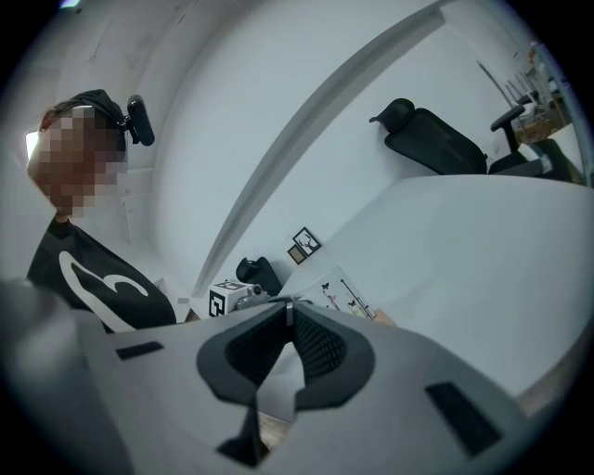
the point at <235, 208> camera depth (millimeters)	1115
the point at <305, 134>-the point at <263, 228> closer to camera	point at <305, 134>
depth reading for the card seen at <345, 296> (millimeters)	155
